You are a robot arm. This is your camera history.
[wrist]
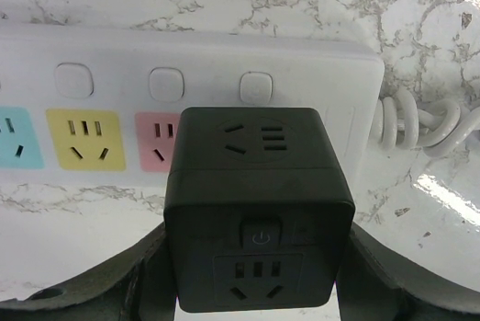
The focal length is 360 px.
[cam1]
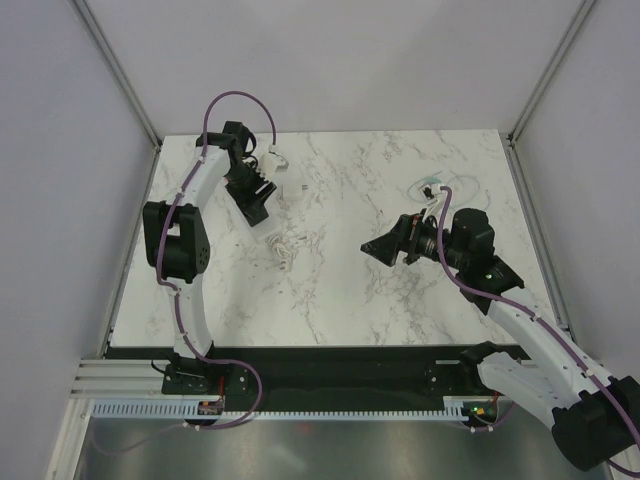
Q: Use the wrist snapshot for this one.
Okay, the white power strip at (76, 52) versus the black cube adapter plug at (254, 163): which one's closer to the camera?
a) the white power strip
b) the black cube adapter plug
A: b)
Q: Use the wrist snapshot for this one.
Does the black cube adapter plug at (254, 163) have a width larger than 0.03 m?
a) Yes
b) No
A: a)
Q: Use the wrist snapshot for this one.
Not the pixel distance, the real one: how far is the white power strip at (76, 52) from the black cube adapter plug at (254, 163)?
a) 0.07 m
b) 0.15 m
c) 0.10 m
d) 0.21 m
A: c)
